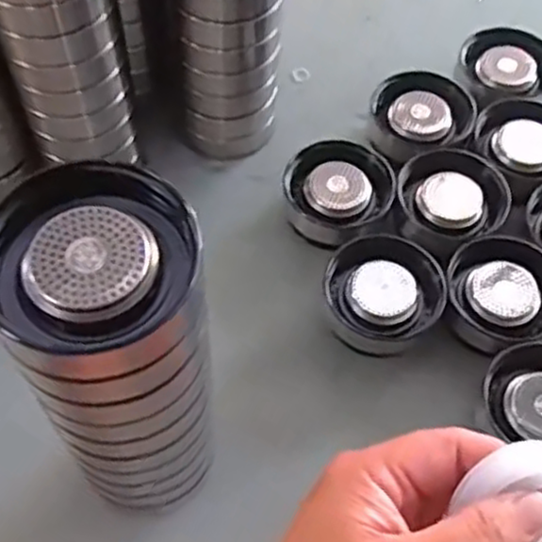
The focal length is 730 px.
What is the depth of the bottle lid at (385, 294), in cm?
41.6
